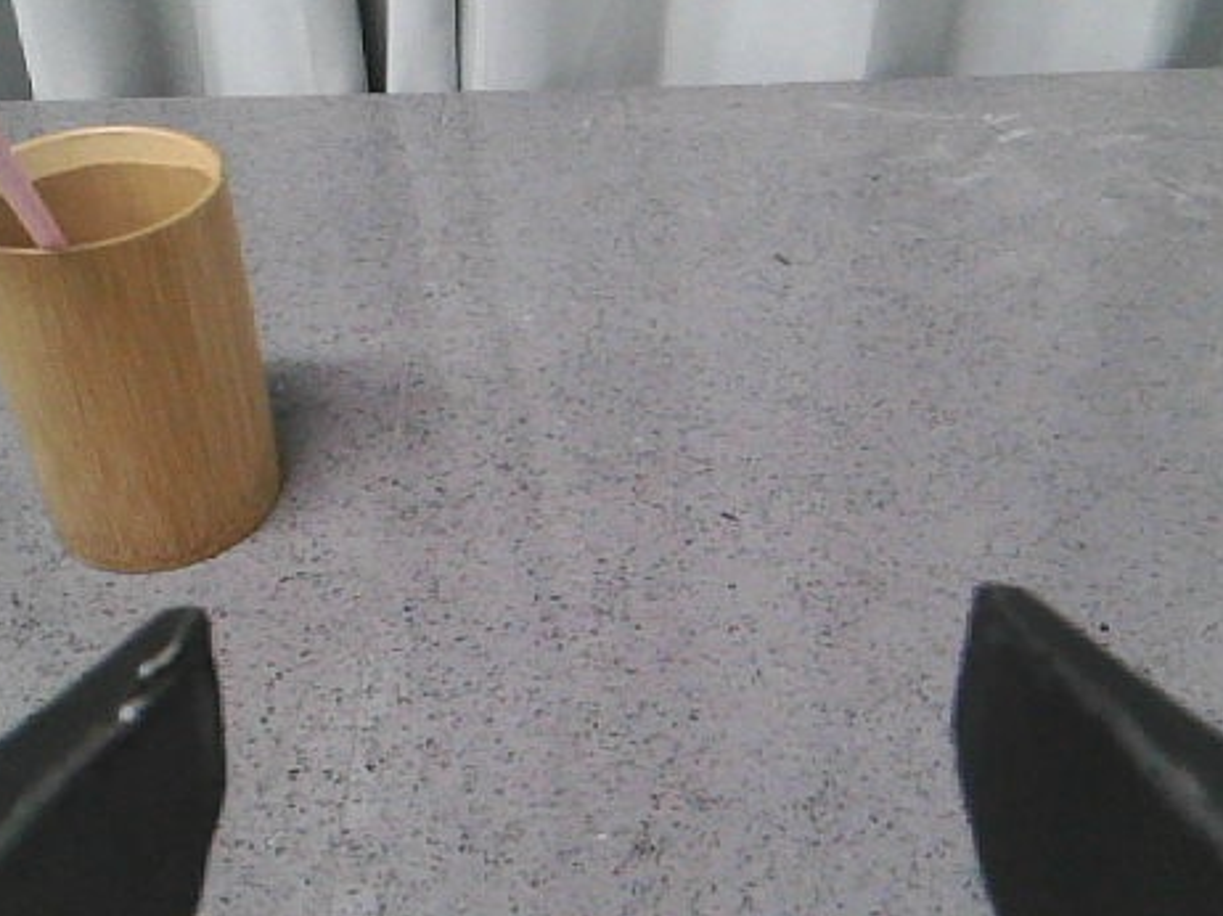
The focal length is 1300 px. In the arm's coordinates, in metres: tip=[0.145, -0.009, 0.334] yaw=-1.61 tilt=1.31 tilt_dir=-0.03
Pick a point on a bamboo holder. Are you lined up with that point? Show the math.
Bamboo holder: at (120, 334)
Where the gripper would land, going straight down: below the image
Offset right in the image ≈ -0.149 m
Offset up in the image ≈ 0.239 m
Image right, in the arm's axes = (cos(yaw), sin(yaw)) = (cos(-1.61), sin(-1.61)) = (-0.039, -0.999)
Image up, in the arm's axes = (-sin(yaw), cos(yaw)) = (0.999, -0.039)
Move = offset right × image right + offset up × image up = -0.149 × (-0.039, -0.999) + 0.239 × (0.999, -0.039) = (0.245, 0.140) m
Goal = tip + move = (0.145, -0.009) + (0.245, 0.140) = (0.390, 0.131) m
Distance to move = √(0.245² + 0.140²) = 0.282 m
Lined up (within 0.02 m)? 0.282 ≥ 0.02, so no
